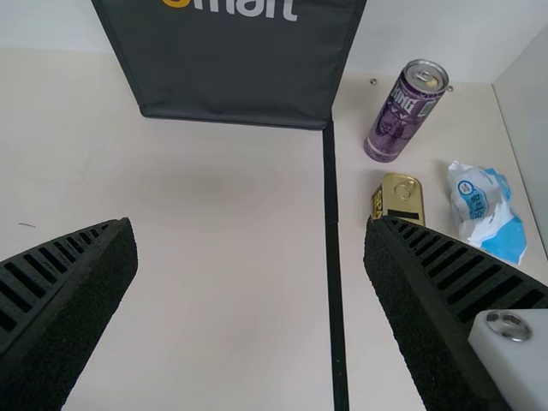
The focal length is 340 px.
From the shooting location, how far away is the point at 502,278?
75 mm

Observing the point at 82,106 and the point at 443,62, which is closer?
the point at 82,106

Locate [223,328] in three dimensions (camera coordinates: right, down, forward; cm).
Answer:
(-6.2, 14.8, 40.3)

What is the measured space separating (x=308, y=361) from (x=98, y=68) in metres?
0.561

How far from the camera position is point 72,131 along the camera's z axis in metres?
0.506

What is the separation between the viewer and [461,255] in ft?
0.278

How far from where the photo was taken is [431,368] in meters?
0.069

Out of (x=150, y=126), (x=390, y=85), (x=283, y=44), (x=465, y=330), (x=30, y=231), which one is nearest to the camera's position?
(x=465, y=330)

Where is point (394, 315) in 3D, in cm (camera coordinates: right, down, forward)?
(3.2, 3.0, 9.0)

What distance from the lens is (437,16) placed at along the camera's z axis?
511 millimetres

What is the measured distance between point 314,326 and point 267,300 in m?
0.066

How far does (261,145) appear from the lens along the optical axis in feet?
1.703

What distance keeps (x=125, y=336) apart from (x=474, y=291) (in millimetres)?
408

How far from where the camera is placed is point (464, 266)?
8.2 centimetres

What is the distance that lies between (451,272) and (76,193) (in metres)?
0.499

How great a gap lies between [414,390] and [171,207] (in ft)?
1.251

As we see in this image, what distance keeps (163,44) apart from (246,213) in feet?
0.780

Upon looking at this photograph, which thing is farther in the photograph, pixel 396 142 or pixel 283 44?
pixel 396 142

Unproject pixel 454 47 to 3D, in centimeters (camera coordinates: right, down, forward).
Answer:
(30.1, -26.4, 55.8)

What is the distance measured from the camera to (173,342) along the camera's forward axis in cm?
39.3

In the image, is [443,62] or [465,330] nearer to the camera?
[465,330]

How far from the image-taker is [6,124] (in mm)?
502

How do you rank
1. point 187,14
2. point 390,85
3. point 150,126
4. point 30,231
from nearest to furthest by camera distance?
1. point 187,14
2. point 30,231
3. point 150,126
4. point 390,85
